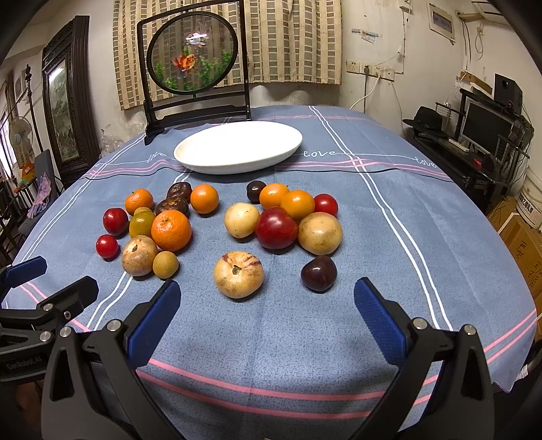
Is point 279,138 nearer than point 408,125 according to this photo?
Yes

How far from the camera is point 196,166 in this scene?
30.3 centimetres

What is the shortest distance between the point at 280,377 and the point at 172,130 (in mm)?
714

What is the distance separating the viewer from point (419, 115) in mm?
906

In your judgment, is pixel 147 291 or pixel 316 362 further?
pixel 147 291

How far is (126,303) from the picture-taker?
15.8cm

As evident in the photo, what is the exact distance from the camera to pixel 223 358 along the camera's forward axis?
0.412ft

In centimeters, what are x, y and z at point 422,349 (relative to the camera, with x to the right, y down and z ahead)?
(5.2, 4.3, 4.5)

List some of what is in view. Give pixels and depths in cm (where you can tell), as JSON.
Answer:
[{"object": "monitor", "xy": [488, 125]}, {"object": "dark plum", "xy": [318, 273], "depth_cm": 16.4}, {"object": "red plum", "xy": [276, 227], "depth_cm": 19.3}, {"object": "empty white oval plate", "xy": [236, 146], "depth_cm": 42.8}, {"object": "tan striped fruit", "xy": [237, 274], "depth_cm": 15.9}]

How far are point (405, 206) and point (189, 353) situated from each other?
0.309 meters

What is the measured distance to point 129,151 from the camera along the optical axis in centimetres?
50.7

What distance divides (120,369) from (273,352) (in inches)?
4.52

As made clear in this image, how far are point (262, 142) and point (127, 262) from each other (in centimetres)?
36.4

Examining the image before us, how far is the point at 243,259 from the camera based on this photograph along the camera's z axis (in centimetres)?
16.4

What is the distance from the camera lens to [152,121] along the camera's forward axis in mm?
580

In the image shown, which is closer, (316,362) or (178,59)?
(316,362)

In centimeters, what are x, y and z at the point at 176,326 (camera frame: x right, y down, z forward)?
(-7.7, 8.8, 14.6)

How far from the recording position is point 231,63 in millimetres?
495
